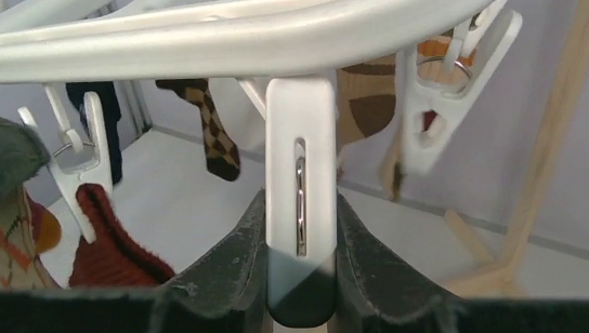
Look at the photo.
### Distance of point [340, 5] from the lens? Use centimetres. Digits only.
9.5

### Determine whether point [194, 234] is positioned farther from the camera than point [284, 69]. Return a boolean.
True

### Given 100 centimeters, is point [449, 211] nearer the camera than that? Return a boolean.
True

### Point [527, 81] further away than point [65, 11]? Return a boolean.
True

### Where along the depth axis is point [250, 254], counting from the camera? Use centimetres. Digits only.
9.4

